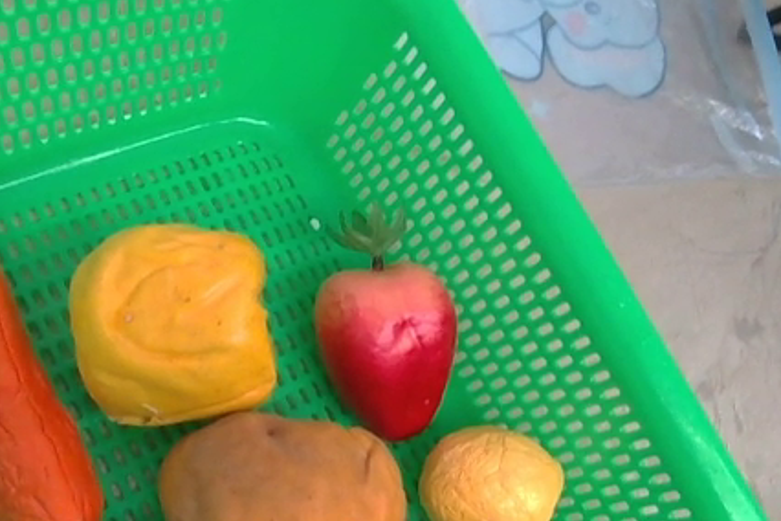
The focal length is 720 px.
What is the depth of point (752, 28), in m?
0.438
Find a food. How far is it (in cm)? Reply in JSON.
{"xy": [167, 316], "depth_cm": 23.0}
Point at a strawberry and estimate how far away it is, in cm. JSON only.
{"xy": [384, 316], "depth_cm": 27.9}
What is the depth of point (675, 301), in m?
0.401
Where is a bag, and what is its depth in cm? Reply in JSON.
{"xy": [611, 32], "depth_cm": 44.4}
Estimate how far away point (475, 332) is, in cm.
30.6
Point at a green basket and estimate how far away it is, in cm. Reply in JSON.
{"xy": [257, 81], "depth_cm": 32.1}
